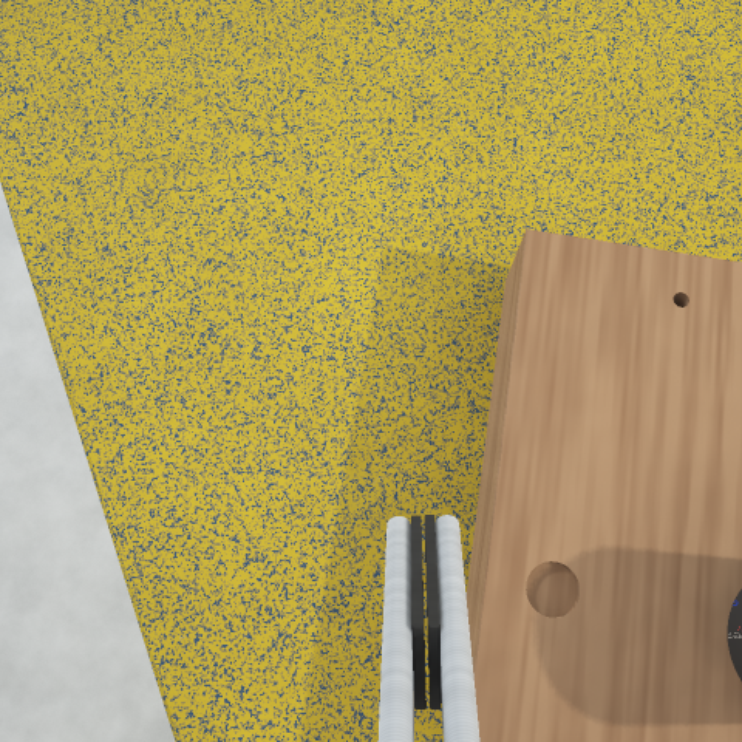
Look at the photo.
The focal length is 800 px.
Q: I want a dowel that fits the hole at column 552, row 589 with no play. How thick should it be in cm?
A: Roughly 1.8 cm
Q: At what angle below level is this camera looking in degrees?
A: Roughly 74°
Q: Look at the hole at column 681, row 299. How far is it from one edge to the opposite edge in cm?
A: Roughly 0.6 cm
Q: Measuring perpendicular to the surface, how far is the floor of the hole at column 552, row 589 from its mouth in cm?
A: Roughly 0.4 cm
